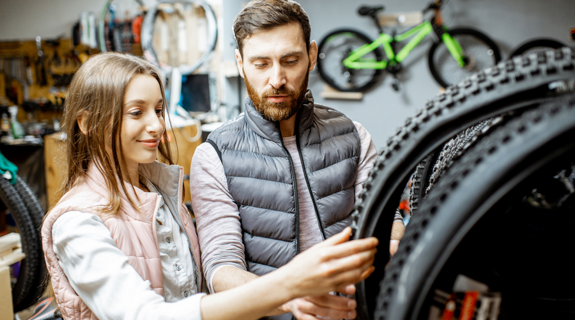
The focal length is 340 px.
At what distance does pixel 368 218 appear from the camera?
18.1 inches

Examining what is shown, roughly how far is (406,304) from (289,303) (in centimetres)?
32

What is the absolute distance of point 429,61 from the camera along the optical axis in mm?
3914

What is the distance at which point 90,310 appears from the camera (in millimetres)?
748

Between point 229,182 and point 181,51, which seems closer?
point 229,182

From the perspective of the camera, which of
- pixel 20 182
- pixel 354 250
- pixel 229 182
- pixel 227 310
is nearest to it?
pixel 354 250

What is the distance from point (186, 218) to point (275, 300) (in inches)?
22.3

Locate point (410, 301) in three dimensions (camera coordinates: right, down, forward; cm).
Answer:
(13, 15, 36)

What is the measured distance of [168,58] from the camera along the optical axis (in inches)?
167

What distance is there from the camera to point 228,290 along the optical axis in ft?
1.94

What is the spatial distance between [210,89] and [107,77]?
10.4 ft

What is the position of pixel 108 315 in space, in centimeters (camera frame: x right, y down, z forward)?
(-34, 30, 65)

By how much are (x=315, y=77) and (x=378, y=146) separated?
47.4 inches

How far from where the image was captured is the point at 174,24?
4090mm

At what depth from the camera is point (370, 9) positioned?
3840 mm

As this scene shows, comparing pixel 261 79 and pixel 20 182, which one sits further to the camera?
pixel 20 182

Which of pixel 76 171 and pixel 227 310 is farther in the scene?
pixel 76 171

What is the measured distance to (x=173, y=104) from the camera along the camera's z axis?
376 cm

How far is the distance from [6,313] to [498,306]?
1.73m

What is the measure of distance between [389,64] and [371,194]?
3.88m

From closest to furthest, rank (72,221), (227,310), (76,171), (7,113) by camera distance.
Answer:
(227,310) < (72,221) < (76,171) < (7,113)

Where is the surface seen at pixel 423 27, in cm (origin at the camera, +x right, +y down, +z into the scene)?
(154, -149, 386)

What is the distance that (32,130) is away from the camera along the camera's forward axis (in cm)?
375
